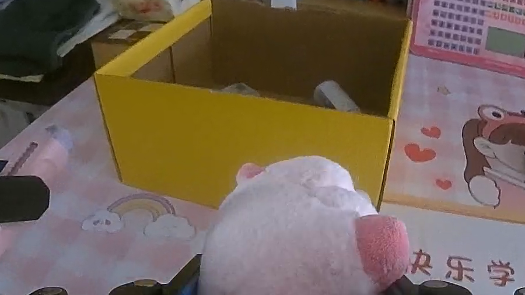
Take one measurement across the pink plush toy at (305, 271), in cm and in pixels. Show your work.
Actual size ≈ 5.4 cm
Endpoints: (200, 266), (404, 276)
Apparent size = sqrt((404 - 200)^2 + (276 - 266)^2) = 204 px
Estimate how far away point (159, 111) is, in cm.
32.4
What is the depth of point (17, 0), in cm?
59.2
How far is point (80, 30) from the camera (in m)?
0.601
